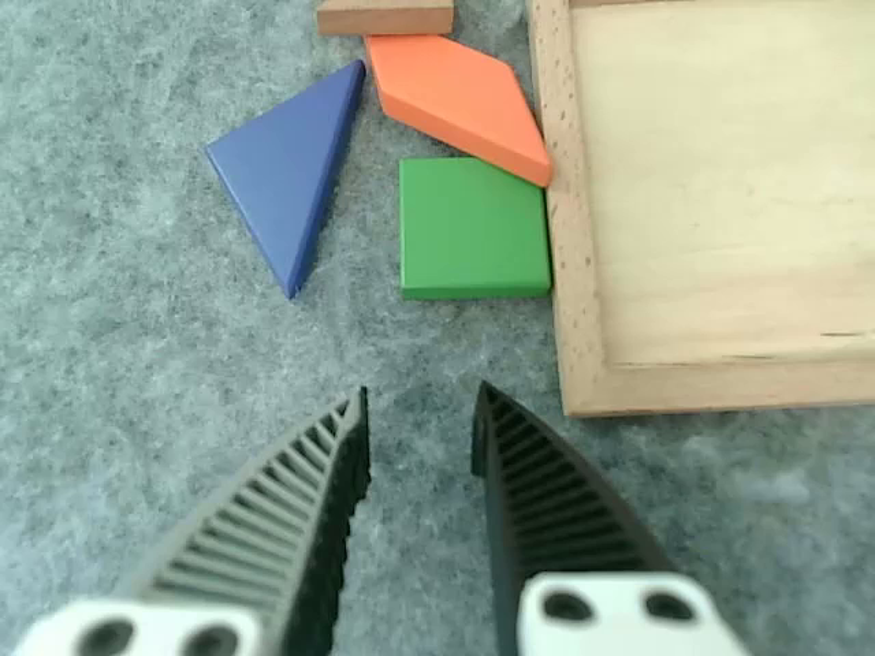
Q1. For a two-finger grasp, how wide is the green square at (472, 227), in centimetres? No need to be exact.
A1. Approximately 3 cm

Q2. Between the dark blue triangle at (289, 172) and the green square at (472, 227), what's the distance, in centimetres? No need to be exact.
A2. Approximately 5 cm

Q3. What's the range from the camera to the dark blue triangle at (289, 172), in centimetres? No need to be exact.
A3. Approximately 15 cm

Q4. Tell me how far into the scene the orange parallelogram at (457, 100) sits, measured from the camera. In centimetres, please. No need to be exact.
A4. Approximately 15 cm

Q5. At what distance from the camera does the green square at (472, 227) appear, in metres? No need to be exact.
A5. Approximately 0.14 m

